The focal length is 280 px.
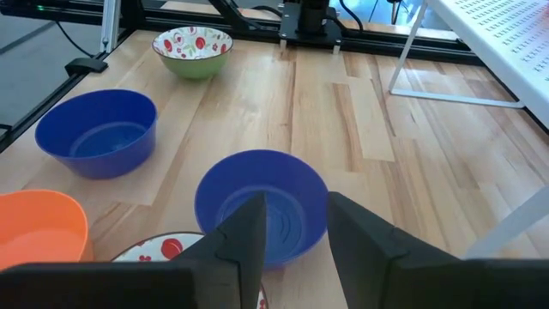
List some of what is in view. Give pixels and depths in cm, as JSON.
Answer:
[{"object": "blue bowl", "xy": [290, 206], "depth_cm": 29.4}]

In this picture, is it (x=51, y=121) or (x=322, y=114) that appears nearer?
(x=51, y=121)

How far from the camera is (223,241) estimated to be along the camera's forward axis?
6.6 centimetres

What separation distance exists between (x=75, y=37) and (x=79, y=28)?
0.072ft

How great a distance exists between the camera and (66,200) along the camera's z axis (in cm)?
23.1

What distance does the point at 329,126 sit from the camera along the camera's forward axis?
15.48 inches

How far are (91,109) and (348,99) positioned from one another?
359 millimetres

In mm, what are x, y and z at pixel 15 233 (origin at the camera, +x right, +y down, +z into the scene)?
(-227, 67, 243)

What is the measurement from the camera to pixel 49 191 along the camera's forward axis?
0.763 ft

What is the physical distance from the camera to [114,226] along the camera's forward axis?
266mm

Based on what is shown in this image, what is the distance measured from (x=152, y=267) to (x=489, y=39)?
331 millimetres

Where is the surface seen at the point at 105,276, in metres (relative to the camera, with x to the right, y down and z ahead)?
(-0.021, 0.015, 0.035)

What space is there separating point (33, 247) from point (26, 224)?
2.1 cm

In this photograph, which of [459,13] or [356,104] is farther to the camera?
[356,104]

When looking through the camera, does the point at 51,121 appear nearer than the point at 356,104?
Yes

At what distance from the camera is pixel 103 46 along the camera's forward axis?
0.50m

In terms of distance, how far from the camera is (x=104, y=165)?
280 mm

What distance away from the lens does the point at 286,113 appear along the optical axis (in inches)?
16.02
